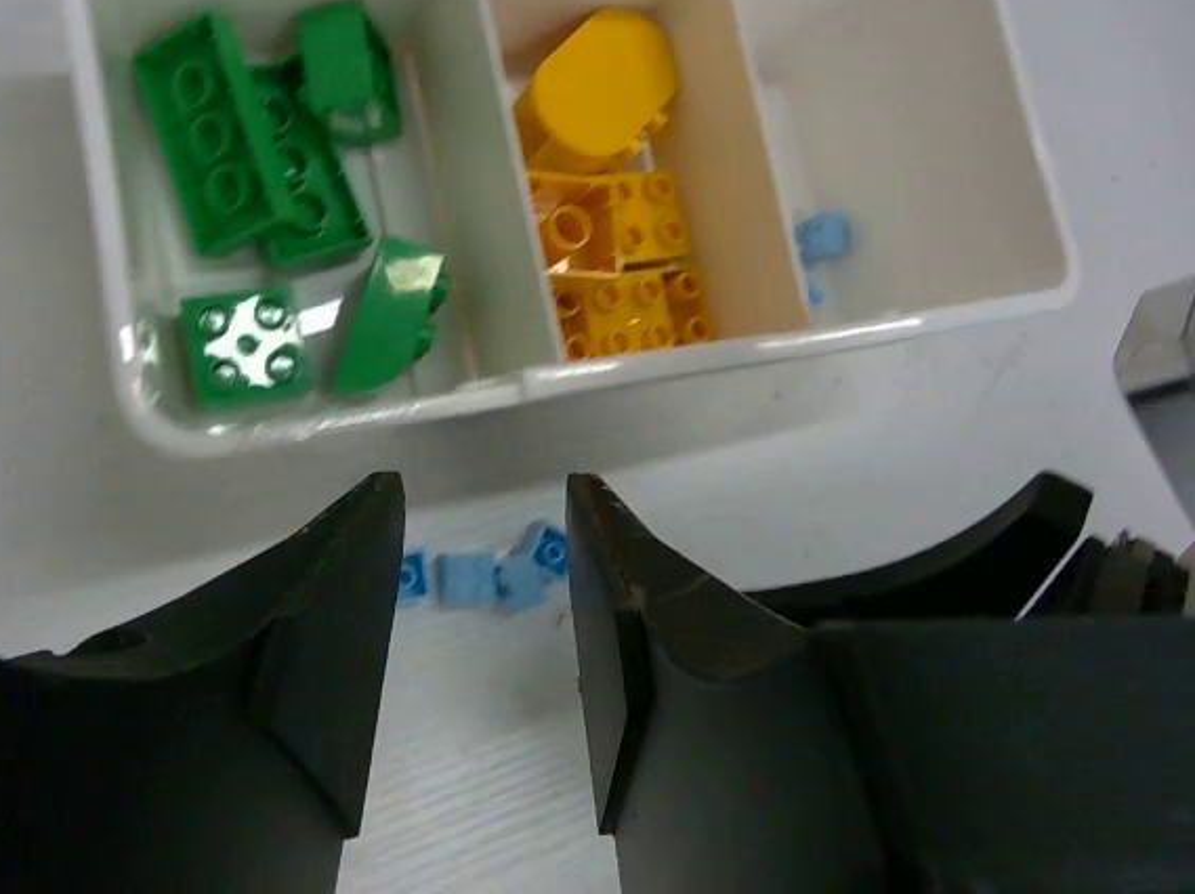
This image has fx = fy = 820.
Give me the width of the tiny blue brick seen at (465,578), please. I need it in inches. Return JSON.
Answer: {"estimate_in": 0.7}
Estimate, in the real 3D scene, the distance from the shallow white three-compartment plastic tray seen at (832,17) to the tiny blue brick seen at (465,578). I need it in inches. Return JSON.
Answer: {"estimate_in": 9.8}
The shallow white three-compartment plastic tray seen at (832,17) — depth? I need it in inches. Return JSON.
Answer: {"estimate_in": 12.3}
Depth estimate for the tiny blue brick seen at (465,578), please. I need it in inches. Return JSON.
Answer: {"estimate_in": 10.2}
